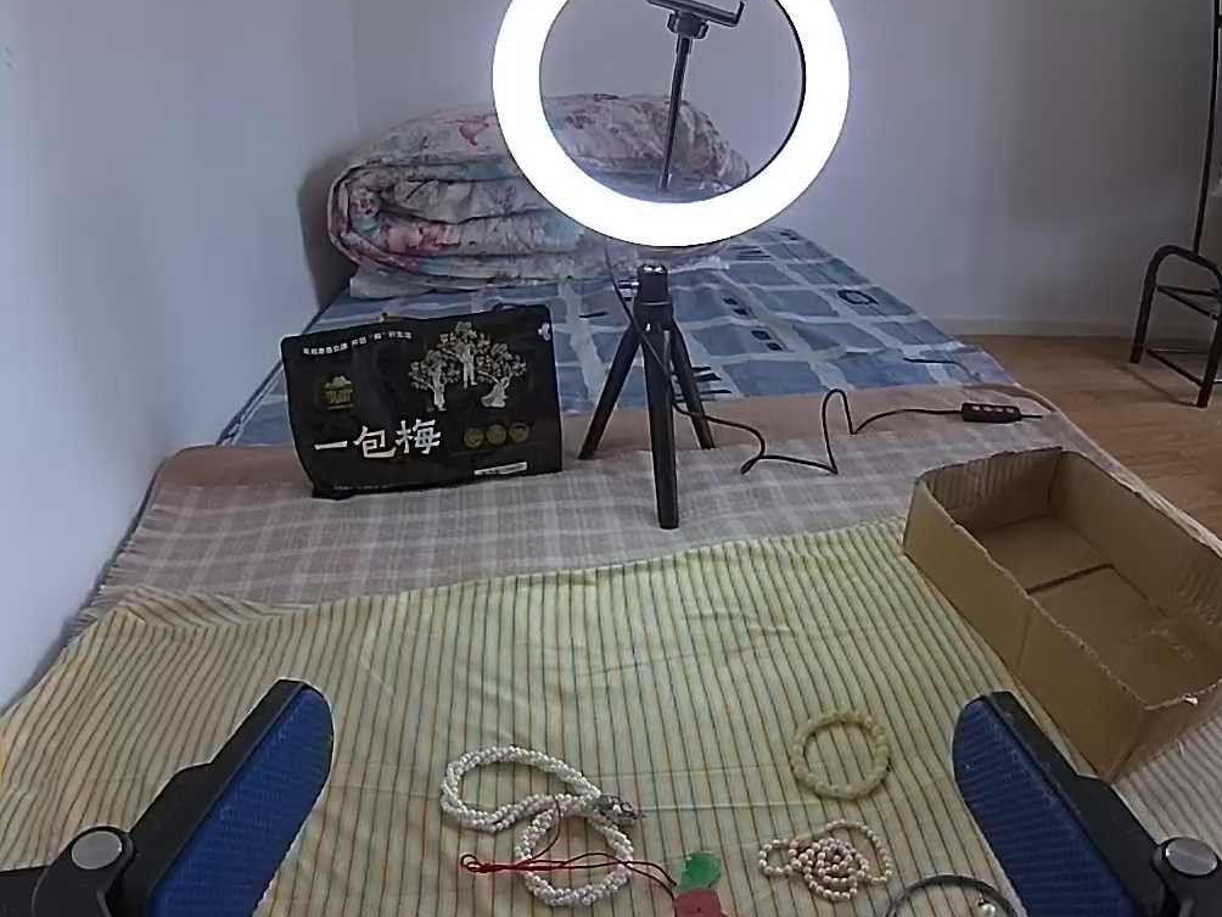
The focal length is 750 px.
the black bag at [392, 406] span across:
14.5 cm.
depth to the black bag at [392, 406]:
61.3 cm.
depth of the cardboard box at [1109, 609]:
46.0 cm.
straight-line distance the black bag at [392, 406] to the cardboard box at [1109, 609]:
59.1 cm.
